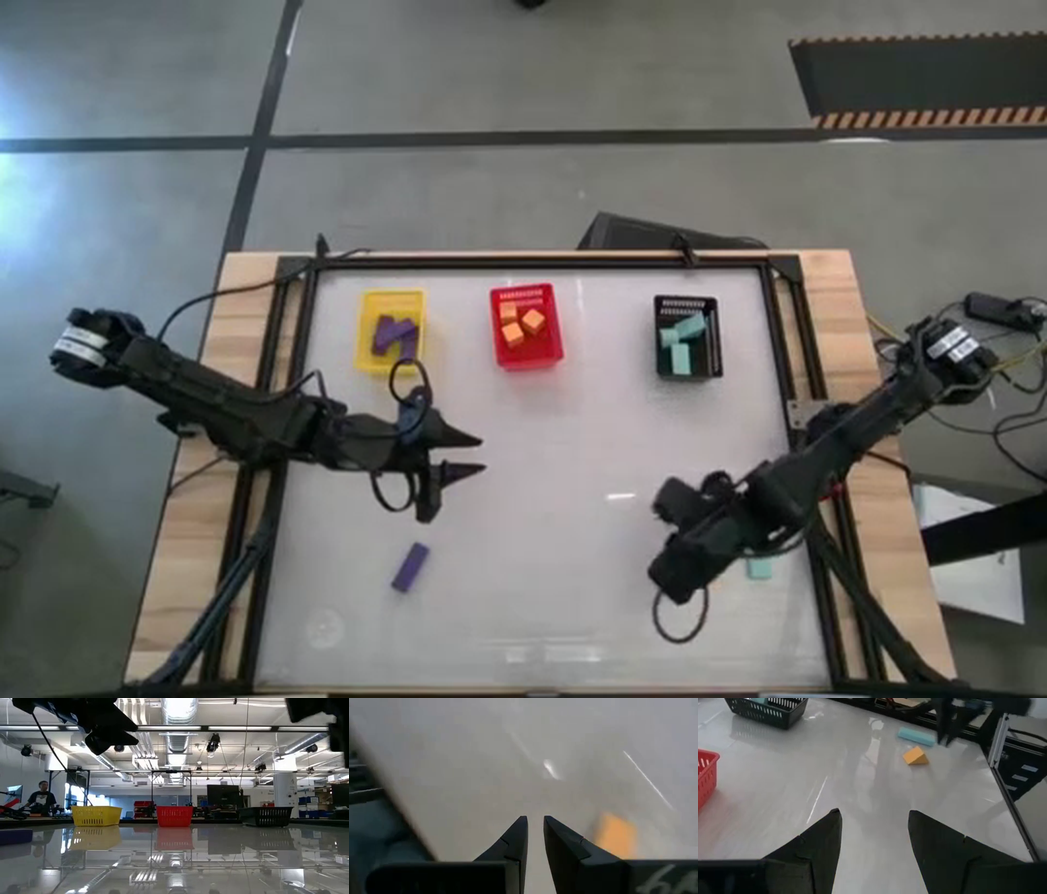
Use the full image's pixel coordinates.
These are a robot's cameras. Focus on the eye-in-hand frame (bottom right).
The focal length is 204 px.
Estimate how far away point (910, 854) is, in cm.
29.3
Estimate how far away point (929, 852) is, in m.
0.082
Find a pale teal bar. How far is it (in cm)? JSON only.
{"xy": [916, 737], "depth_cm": 50.8}
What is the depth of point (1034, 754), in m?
0.575
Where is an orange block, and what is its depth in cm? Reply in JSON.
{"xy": [915, 756], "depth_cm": 44.4}
